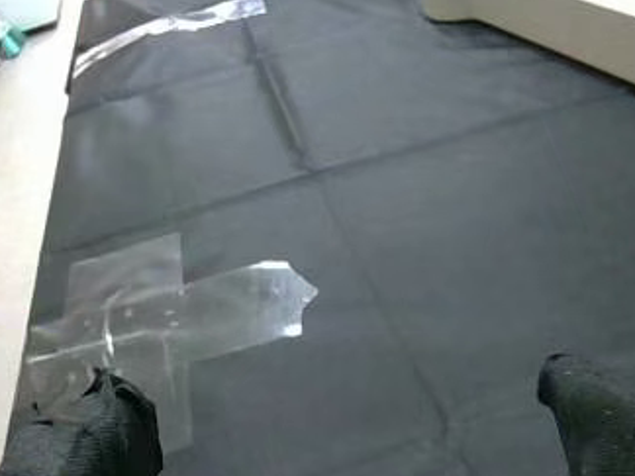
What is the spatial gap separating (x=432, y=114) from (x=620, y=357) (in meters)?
0.221

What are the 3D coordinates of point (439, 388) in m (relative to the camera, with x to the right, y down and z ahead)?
(0.041, 0.051, 0.266)

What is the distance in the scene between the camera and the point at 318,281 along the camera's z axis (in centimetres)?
33.6

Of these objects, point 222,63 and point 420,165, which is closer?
point 420,165

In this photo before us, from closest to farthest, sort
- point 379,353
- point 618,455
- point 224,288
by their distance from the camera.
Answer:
point 618,455
point 379,353
point 224,288

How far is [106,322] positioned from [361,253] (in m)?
0.113

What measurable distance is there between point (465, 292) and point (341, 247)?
0.218 ft

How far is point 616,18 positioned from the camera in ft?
1.399

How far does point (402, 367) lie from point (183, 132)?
0.912ft

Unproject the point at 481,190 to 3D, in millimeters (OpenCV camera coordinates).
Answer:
(75, -20, 372)

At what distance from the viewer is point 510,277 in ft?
1.024

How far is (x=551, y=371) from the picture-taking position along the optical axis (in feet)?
0.350

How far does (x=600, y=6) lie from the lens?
436 mm

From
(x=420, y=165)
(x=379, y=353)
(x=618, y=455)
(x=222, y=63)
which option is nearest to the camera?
(x=618, y=455)

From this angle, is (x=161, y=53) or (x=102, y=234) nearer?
(x=102, y=234)

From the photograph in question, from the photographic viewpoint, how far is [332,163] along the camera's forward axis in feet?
1.398

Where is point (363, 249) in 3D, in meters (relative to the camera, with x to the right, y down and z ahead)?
(0.020, 0.006, 0.351)

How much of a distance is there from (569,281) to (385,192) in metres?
0.114

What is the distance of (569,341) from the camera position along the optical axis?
272 mm

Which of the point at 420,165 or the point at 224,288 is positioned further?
the point at 420,165

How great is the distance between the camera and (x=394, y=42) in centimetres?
55.8

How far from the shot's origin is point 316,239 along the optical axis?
0.365 metres
